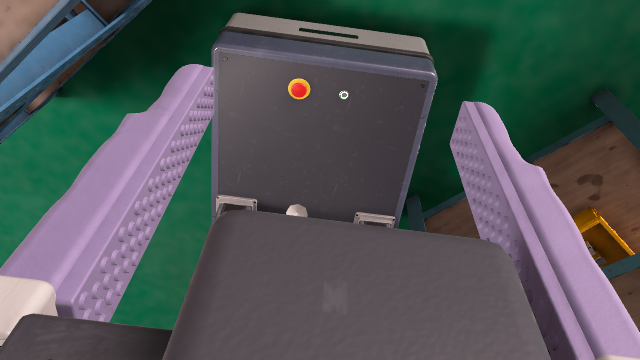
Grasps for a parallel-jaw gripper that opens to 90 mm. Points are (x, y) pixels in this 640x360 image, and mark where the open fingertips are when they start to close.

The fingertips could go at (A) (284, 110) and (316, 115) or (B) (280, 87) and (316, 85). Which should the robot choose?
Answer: B

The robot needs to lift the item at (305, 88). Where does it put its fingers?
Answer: [[282, 88], [315, 91]]

